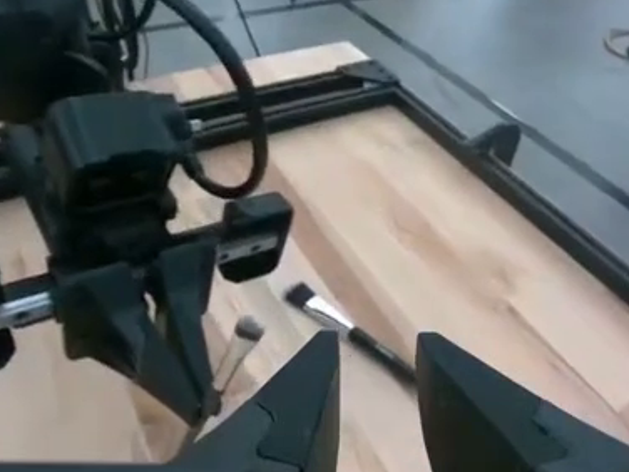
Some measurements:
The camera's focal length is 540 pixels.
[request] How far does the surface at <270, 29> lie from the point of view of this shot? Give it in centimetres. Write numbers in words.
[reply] two hundred eighty-eight centimetres
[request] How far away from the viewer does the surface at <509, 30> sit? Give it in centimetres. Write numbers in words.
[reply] three hundred three centimetres
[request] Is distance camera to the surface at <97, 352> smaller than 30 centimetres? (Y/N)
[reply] Y
